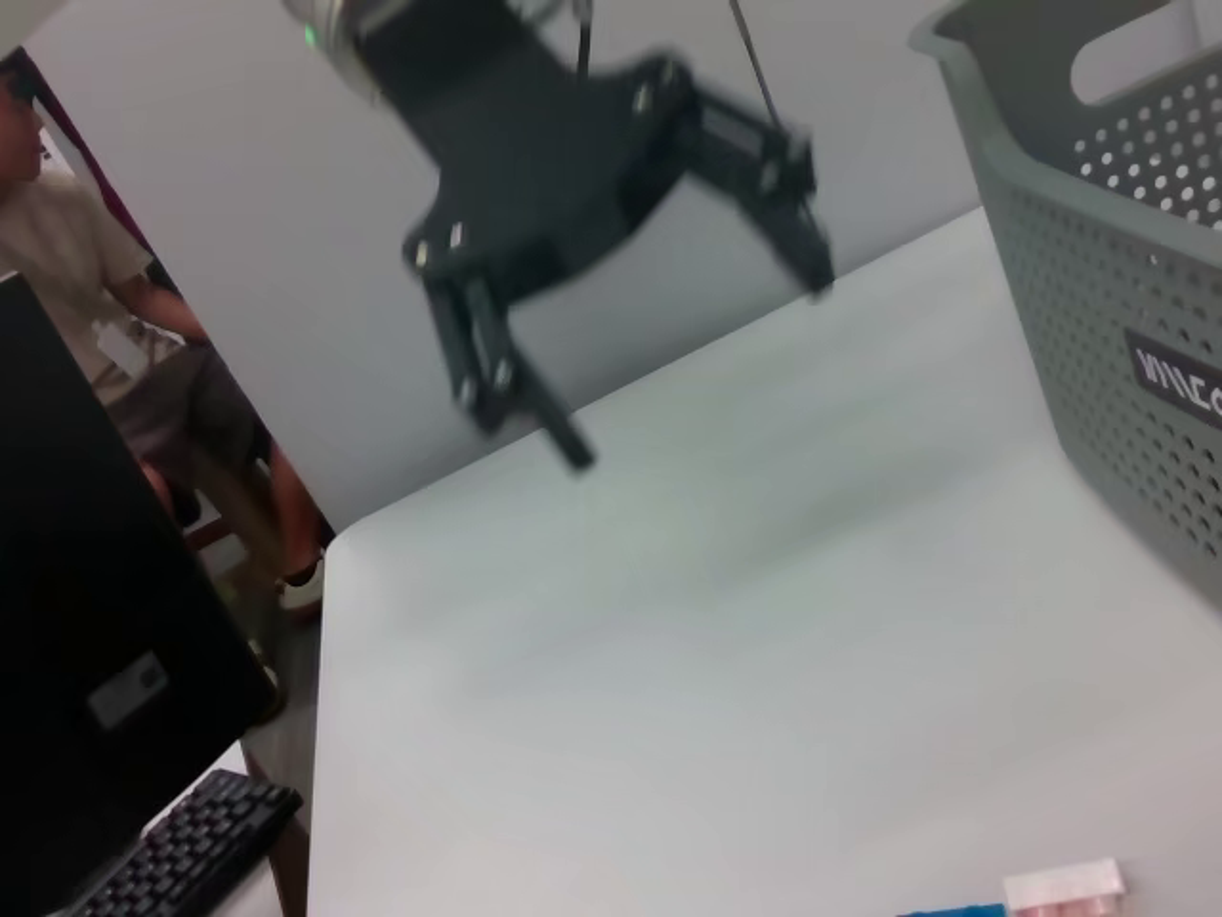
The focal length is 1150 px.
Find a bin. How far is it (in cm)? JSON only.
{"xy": [1127, 287], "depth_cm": 34.2}
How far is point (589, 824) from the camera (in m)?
0.437
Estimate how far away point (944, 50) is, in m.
0.396
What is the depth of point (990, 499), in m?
0.505
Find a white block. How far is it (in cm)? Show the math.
Pixel: (1060, 885)
Edge pixels: (1005, 887), (1125, 887)
Size in the image = 1125 − 1005 = 120 px
True size ≈ 3.2 cm
Depth = focal length × true size ÷ size in the image = 1150 × 3.2 ÷ 120 = 30.7 cm
